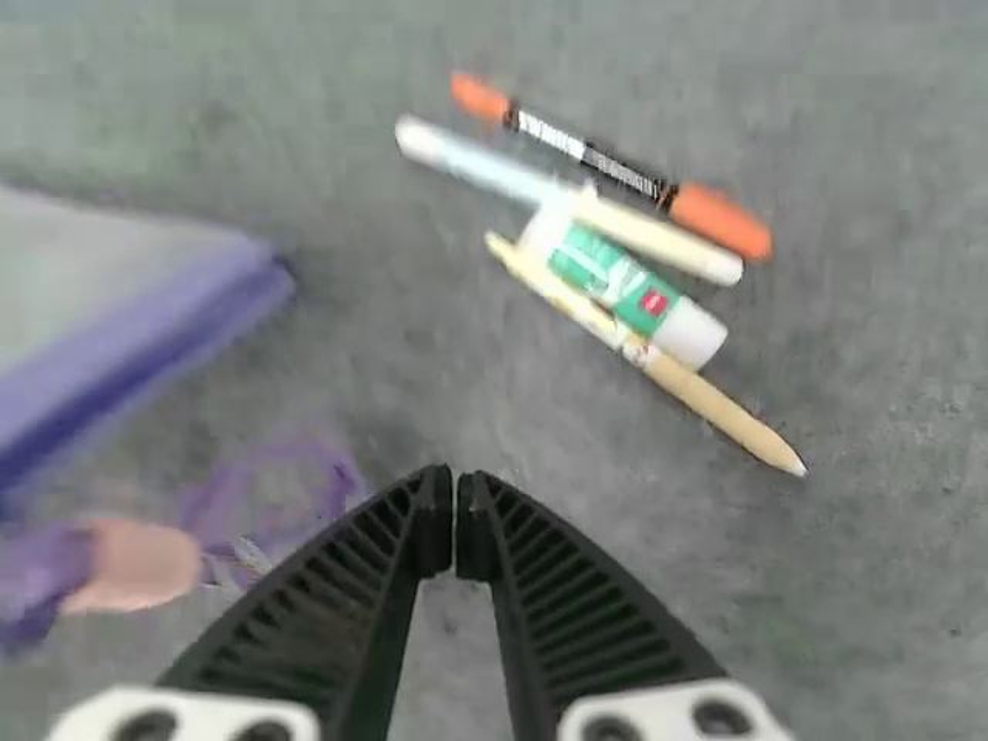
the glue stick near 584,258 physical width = 19 mm.
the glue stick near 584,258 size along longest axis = 83 mm.
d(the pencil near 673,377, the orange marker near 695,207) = 65 mm.
